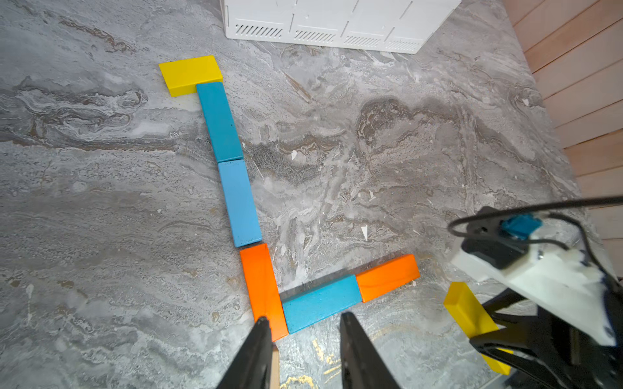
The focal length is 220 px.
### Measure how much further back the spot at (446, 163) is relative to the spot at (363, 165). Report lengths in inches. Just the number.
1.9

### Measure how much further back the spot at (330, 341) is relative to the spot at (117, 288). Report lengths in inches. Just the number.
1.8

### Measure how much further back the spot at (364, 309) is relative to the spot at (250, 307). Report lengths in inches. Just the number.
1.4

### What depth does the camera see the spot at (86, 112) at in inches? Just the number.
8.6

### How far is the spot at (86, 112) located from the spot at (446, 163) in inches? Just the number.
18.5

